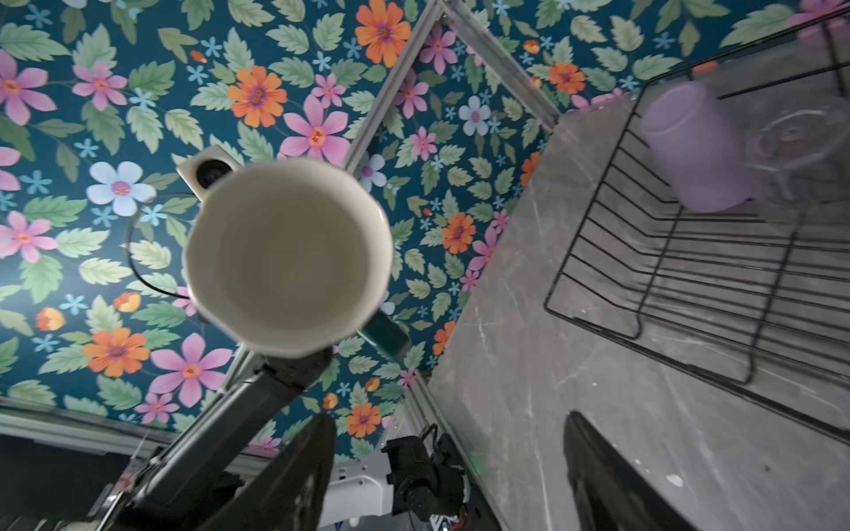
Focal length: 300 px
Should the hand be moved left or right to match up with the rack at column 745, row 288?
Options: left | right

right

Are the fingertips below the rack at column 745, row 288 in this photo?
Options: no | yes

yes

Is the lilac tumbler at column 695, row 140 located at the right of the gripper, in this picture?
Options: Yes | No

Yes

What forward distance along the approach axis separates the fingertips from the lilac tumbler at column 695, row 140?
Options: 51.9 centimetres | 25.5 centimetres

25.5 centimetres

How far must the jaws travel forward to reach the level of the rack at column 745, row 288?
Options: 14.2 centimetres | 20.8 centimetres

20.8 centimetres

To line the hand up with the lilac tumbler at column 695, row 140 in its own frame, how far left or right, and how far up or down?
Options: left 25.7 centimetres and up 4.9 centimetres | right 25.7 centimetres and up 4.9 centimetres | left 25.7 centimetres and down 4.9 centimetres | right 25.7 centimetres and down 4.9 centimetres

right 25.7 centimetres and up 4.9 centimetres

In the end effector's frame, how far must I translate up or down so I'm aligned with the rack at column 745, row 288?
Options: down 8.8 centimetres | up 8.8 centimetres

down 8.8 centimetres

